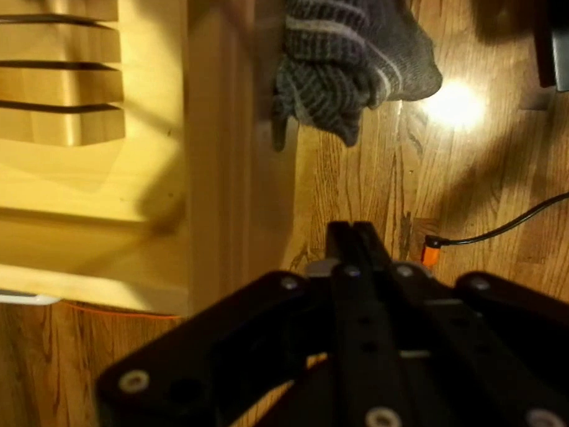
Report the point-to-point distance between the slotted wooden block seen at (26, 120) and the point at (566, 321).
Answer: They're about 27 centimeters apart.
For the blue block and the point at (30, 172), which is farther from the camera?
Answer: I can't see the blue block here.
